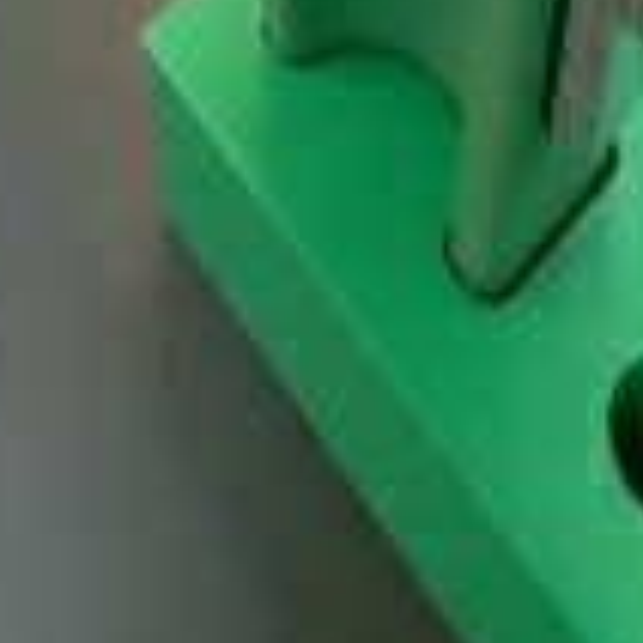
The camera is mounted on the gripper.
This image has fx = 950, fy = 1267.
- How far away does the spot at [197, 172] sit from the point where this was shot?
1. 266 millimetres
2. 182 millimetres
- 2
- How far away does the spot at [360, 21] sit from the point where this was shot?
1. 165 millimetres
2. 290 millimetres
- 1
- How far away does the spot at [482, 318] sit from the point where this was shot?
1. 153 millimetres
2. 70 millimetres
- 1
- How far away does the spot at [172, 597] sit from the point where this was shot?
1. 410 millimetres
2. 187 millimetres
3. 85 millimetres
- 2
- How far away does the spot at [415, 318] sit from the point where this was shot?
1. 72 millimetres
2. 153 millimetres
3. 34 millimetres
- 2
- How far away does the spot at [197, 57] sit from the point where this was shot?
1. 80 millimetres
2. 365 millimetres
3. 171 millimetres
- 3
